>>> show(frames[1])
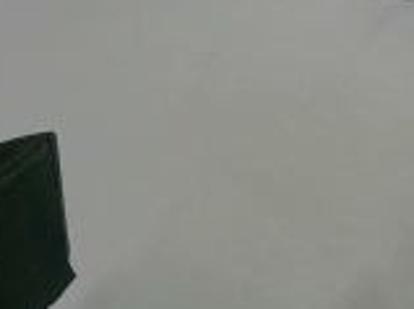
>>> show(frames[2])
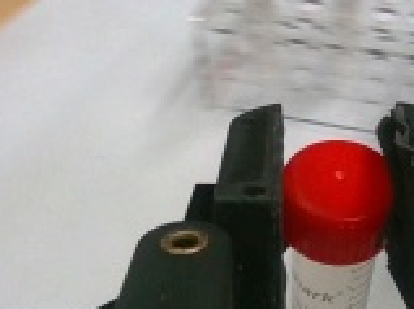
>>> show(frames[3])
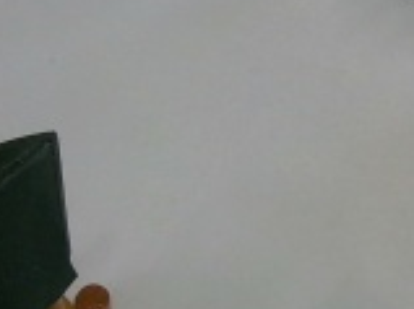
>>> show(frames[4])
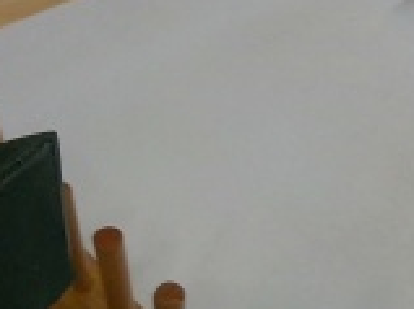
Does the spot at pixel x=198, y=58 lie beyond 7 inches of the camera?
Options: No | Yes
Yes
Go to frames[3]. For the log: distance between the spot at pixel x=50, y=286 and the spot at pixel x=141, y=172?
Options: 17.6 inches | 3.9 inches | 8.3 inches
8.3 inches
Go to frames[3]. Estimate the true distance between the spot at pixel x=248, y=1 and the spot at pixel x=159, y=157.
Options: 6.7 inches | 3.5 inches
6.7 inches
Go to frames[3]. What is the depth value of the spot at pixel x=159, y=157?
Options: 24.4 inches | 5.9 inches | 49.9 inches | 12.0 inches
12.0 inches
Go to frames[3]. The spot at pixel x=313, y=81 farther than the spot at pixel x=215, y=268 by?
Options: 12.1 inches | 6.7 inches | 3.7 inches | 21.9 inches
3.7 inches
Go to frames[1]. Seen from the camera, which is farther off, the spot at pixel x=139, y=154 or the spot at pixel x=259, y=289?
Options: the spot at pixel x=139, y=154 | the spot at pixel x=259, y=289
the spot at pixel x=139, y=154
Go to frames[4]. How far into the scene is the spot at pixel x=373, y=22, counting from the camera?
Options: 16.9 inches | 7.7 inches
16.9 inches
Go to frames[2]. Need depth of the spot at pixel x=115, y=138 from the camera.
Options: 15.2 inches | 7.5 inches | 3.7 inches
15.2 inches
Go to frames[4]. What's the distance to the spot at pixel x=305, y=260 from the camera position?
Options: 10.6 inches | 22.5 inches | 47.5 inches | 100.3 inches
10.6 inches
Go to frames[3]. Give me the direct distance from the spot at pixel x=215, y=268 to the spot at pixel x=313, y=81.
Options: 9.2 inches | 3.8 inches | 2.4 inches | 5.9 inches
5.9 inches
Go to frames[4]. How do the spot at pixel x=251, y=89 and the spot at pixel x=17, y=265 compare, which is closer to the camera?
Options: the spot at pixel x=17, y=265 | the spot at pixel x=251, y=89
the spot at pixel x=17, y=265
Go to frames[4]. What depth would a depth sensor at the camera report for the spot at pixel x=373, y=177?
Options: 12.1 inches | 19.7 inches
12.1 inches
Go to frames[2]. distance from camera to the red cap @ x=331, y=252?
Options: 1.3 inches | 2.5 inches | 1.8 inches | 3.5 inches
3.5 inches
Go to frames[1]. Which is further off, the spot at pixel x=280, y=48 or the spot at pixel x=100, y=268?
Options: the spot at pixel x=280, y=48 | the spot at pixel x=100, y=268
the spot at pixel x=280, y=48
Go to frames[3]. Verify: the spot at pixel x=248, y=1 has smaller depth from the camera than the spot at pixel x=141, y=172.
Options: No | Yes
No
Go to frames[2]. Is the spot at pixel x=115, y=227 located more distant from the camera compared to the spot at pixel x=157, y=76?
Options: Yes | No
No
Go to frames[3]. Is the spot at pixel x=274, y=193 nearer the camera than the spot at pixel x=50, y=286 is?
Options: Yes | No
No
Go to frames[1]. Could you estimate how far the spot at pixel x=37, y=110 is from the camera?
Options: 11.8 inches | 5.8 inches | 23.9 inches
11.8 inches
